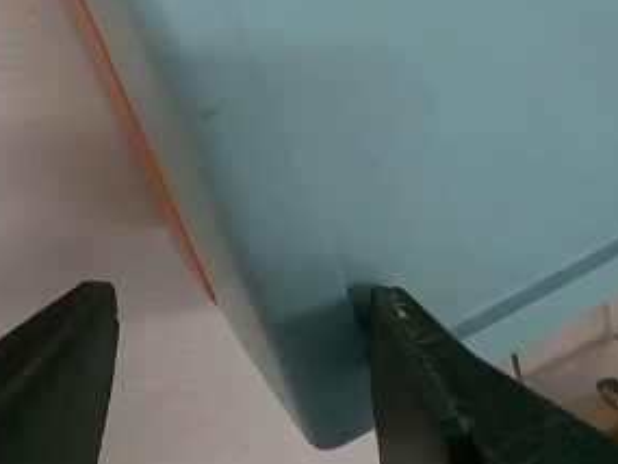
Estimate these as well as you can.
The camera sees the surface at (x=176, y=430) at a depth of 30.8 centimetres.
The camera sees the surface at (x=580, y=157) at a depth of 15.6 centimetres.
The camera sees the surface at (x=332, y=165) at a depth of 13.9 centimetres.
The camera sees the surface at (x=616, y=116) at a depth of 15.6 centimetres.
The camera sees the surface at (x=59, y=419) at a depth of 11.1 centimetres.
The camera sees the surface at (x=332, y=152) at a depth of 13.8 centimetres.
